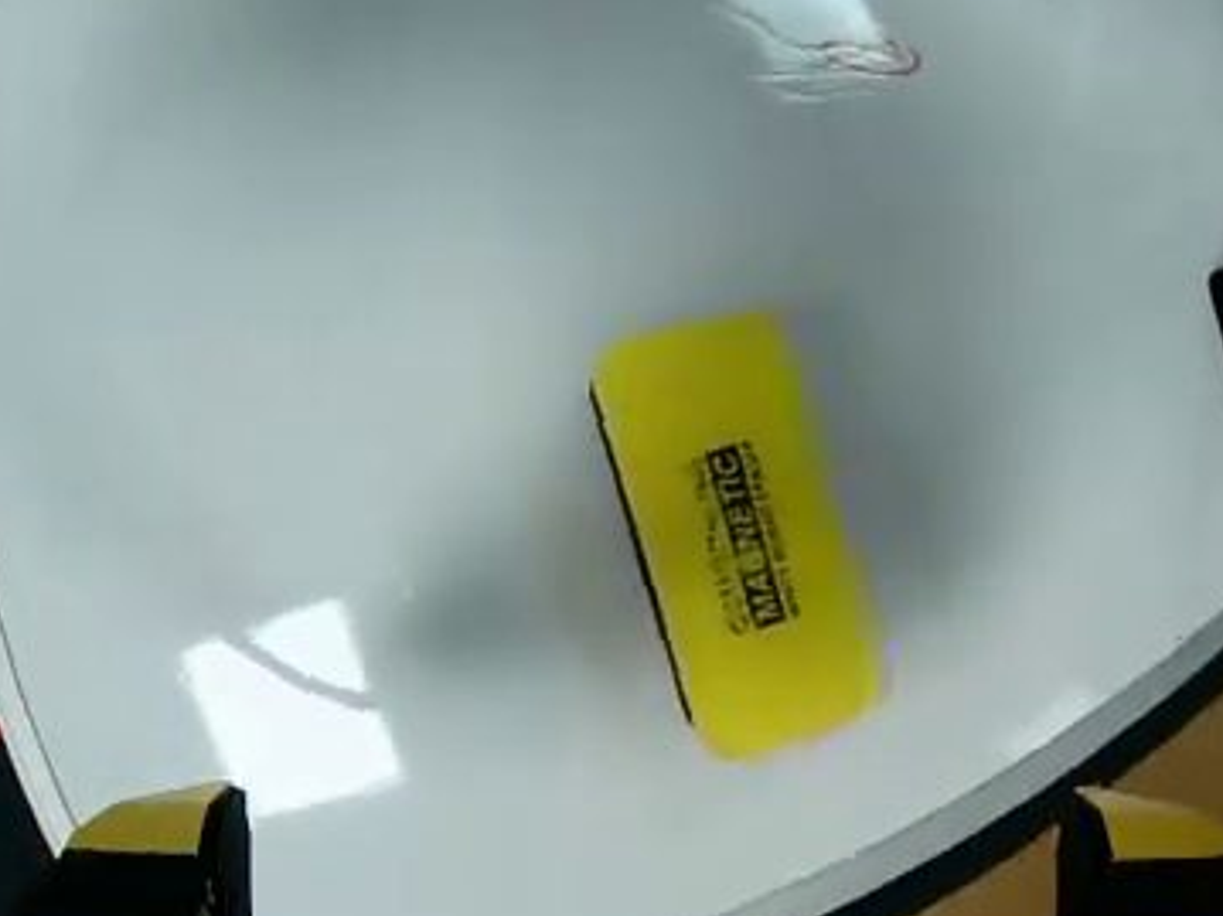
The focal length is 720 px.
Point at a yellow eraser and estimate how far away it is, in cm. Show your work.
Position in the image: (761, 604)
Edge pixels: (677, 328), (803, 742)
Apparent size = √((803 - 677)² + (742 - 328)²) = 433 px
True size ≈ 11.0 cm
Distance = focal length × true size / apparent size = 720 × 11.0 / 433 = 18.3 cm
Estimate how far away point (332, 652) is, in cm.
17.9
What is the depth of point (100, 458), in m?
0.166
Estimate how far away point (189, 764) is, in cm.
16.8
